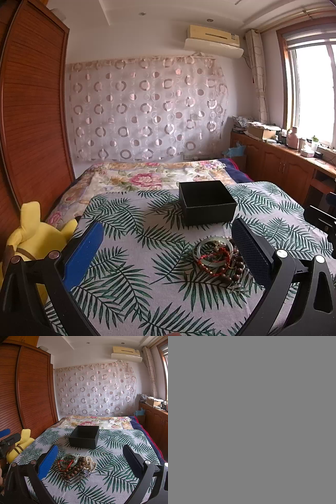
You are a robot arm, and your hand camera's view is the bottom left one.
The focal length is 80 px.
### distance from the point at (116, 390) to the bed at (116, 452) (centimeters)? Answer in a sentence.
Going straight from the point at (116, 390) to the bed at (116, 452) covers 198.6 centimeters.

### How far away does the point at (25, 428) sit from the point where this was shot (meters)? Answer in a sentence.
From the viewpoint of this photo, the point at (25, 428) is 0.810 meters away.

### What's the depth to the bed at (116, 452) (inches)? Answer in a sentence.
Seen from the camera, the bed at (116, 452) lies at a depth of 11.7 inches.

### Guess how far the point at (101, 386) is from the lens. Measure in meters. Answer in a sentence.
From where the picture was taken, the point at (101, 386) is about 1.963 meters away.

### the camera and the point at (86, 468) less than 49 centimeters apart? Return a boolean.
true

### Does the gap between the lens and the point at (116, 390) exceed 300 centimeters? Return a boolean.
false

